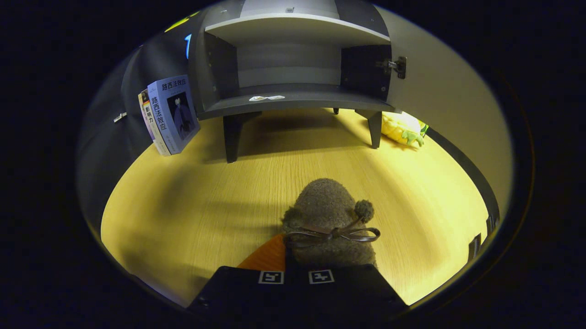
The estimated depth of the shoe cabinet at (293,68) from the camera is 35.5 centimetres.
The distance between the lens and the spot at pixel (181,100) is 27.8 centimetres.
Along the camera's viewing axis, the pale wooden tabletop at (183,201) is 19.1 centimetres out.
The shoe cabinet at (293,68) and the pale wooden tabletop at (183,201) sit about 48.1 centimetres from each other.
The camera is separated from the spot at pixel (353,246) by 9.3 centimetres.
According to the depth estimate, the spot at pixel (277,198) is 20.8 centimetres from the camera.
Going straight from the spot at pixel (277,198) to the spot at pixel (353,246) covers 13.7 centimetres.
